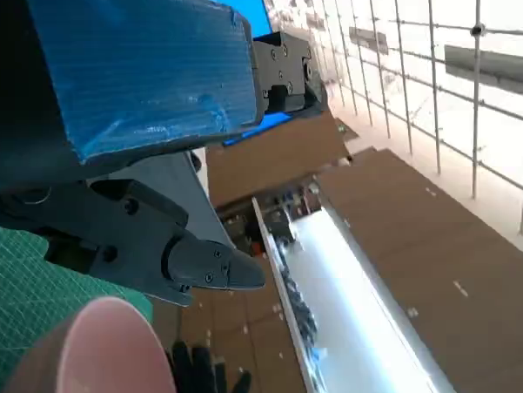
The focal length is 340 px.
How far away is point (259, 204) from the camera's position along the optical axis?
375.2 centimetres

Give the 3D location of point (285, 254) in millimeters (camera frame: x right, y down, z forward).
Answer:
(231, 544, 3241)

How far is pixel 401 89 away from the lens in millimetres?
3832

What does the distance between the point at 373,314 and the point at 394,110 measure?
8.749ft

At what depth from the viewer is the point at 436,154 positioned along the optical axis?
361.9cm

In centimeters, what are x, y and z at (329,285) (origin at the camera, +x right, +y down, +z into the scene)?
(56.7, 73.2, 280.8)

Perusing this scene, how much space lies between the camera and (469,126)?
304.2cm

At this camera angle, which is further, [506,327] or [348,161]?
[348,161]

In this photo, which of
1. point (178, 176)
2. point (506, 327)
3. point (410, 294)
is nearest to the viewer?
point (178, 176)

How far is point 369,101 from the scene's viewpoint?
4557 millimetres

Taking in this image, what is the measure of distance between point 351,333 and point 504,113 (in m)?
2.04

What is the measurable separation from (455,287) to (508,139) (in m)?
1.40

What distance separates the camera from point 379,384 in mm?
2085

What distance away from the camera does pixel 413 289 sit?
2190mm

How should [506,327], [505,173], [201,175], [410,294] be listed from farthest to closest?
1. [505,173]
2. [410,294]
3. [506,327]
4. [201,175]

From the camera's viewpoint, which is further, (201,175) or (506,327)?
(506,327)

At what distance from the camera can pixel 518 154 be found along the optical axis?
8.670 feet

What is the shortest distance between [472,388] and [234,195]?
2.63 m

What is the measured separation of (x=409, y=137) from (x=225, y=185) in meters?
2.21

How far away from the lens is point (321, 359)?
7.624 feet

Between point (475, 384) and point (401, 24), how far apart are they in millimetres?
3171

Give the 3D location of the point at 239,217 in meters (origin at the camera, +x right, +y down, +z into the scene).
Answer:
(-0.227, 0.218, 3.583)

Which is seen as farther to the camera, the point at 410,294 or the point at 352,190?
the point at 352,190
